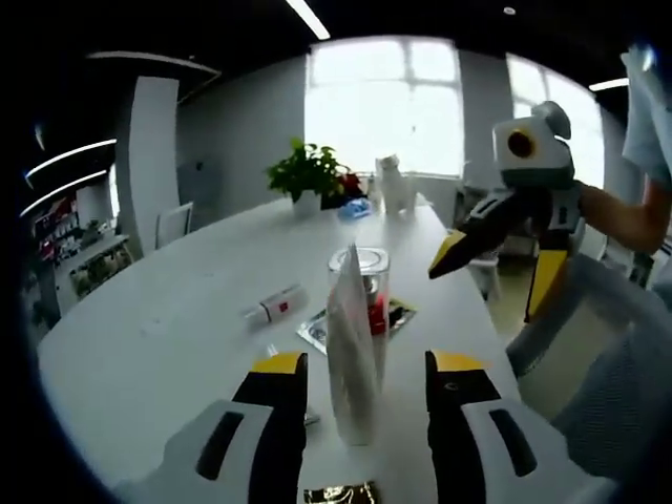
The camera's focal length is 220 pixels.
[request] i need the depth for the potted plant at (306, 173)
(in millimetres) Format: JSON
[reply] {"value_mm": 916}
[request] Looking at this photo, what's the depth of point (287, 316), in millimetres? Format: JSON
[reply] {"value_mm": 338}
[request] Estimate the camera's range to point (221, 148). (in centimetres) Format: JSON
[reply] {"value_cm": 217.3}
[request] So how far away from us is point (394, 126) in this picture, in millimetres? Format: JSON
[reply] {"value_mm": 2012}
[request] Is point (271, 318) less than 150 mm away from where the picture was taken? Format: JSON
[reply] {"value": false}
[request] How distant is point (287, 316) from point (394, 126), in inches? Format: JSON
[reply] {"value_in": 89.9}
